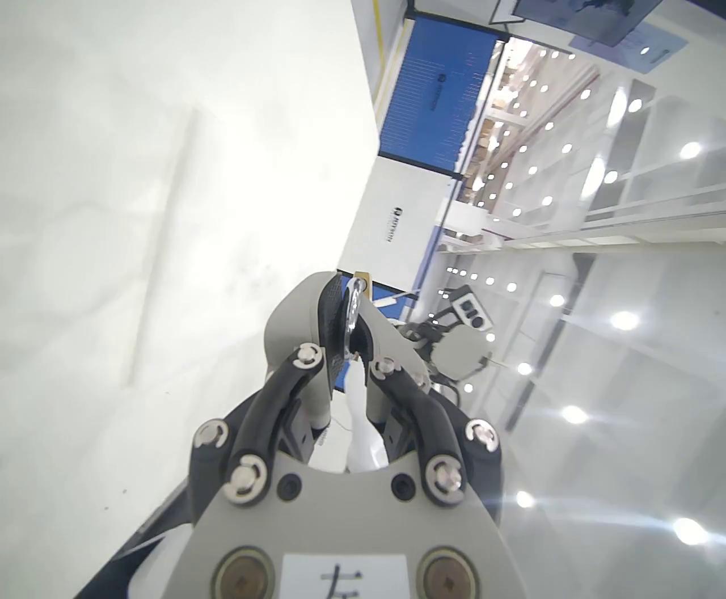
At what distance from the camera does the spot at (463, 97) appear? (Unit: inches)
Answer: It's about 103.9 inches away.
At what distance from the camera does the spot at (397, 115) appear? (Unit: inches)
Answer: It's about 109.8 inches away.
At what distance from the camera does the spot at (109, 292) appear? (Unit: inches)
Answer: It's about 5.9 inches away.
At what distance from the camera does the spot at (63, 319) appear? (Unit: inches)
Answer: It's about 5.1 inches away.
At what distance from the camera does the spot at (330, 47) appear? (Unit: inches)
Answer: It's about 10.4 inches away.
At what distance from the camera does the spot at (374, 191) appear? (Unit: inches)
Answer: It's about 117.8 inches away.
